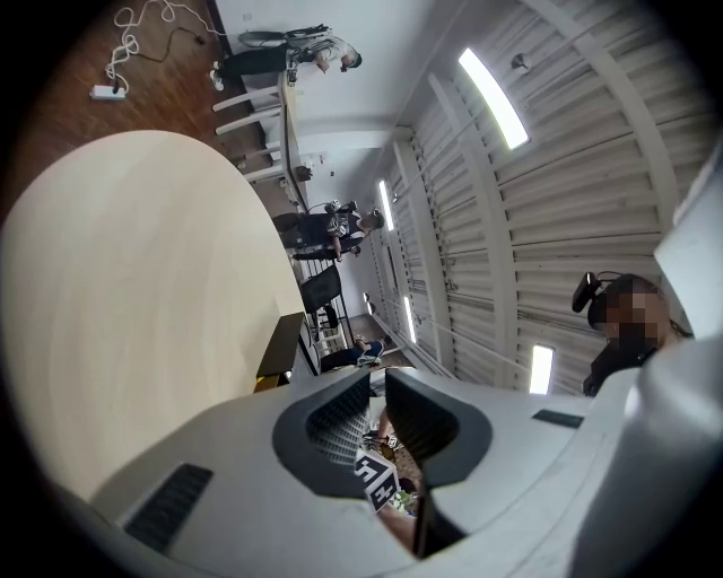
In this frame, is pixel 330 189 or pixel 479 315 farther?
pixel 330 189

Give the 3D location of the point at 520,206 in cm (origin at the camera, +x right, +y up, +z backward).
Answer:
(161.1, 85.7, -142.8)

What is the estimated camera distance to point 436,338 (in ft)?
10.636

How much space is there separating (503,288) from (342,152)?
12.809 feet

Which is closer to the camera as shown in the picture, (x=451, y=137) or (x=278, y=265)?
(x=278, y=265)

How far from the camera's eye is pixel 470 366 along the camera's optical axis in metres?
2.823

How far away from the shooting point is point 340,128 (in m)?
2.410

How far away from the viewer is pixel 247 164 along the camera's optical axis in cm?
182.7

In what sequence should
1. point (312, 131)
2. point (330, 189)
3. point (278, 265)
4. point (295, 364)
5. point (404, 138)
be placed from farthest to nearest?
point (330, 189)
point (404, 138)
point (312, 131)
point (278, 265)
point (295, 364)

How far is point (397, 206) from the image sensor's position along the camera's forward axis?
152.89 inches

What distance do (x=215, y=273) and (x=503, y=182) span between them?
2.481m

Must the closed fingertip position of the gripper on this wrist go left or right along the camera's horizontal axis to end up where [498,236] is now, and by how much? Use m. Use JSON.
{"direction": "right", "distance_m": 1.399}

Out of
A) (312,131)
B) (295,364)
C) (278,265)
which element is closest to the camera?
(295,364)

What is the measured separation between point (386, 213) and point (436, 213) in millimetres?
1157

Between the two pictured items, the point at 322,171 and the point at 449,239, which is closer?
the point at 449,239

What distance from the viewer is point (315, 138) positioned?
244.1 cm

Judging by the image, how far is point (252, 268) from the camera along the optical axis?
1.235 ft

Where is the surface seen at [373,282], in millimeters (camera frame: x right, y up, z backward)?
(-2, 24, -4012)

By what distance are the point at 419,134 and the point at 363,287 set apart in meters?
3.436

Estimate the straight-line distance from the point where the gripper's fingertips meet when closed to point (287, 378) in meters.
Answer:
0.284

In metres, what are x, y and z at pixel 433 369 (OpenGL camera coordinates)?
(1.307, -1.892, -3.392)

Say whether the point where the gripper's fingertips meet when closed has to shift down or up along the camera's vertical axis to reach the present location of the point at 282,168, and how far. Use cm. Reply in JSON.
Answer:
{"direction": "up", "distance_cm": 95.7}

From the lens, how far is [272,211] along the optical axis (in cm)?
283.8

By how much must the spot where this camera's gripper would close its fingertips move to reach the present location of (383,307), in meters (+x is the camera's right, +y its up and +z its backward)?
(0.236, -0.527, -3.979)

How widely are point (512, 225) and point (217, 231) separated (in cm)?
240.8

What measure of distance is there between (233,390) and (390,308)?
3.963 m

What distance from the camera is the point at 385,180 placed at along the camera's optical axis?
394.6 cm
